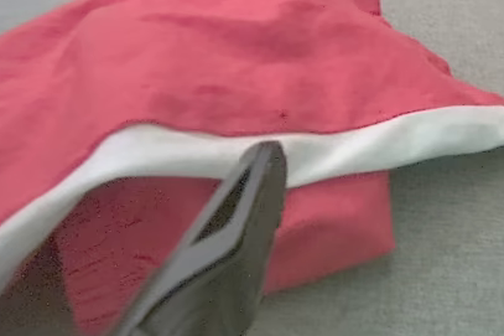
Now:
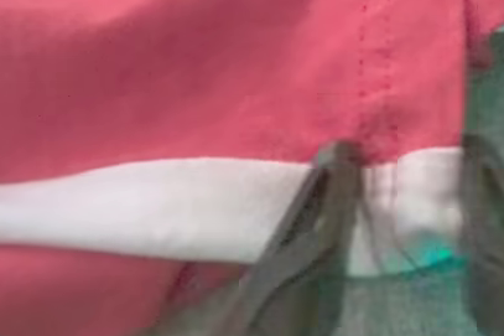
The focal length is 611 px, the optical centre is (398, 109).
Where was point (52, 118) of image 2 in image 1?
[376, 178]
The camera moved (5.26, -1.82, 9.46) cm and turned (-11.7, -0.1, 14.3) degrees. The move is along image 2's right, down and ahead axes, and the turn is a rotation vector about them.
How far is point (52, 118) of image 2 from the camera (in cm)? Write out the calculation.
Same point in image 1: (376, 178)
Lens distortion: small
Corrected for the turn = (376, 178) rotated by (11.7, 0.1, -14.3) degrees = (379, 57)
Parallax in x = 379 − 52 = 327 px
Pixels from centre = 379 − 398 = -19 px
Depth = (focal length × move right − pixels from centre × move ahead) ÷ parallax = (611 × 5.26 − (-19) × 9.46) ÷ 327 = (3213.86 − (-179.74)) ÷ 327 = 3393.6 ÷ 327 = 10.4 cm
